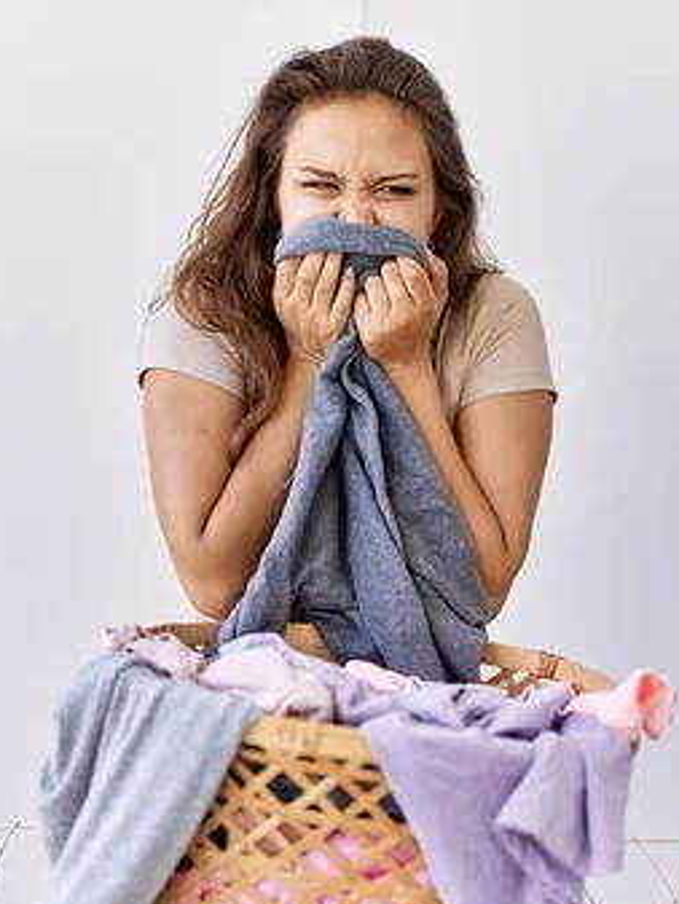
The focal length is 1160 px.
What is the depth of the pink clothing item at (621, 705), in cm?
67.6
